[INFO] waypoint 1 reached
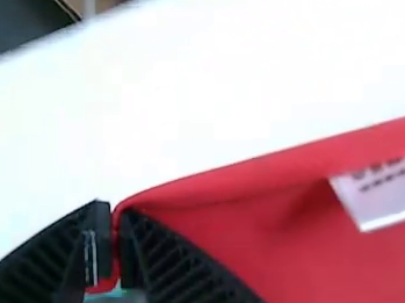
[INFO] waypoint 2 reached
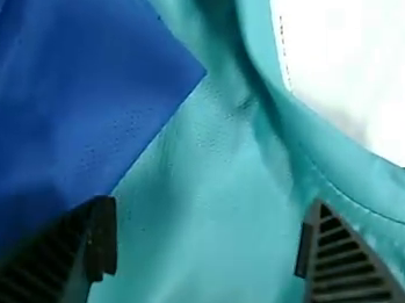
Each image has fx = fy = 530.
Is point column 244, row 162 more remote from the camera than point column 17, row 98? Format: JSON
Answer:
{"answer": true}
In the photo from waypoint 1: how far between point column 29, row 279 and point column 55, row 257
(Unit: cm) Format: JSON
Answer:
{"answer_cm": 0.9}
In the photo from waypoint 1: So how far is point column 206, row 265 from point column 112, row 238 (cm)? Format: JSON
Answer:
{"answer_cm": 3.0}
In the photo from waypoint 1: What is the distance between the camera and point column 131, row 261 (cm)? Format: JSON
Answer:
{"answer_cm": 11.5}
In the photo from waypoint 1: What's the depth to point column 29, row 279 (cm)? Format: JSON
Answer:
{"answer_cm": 9.8}
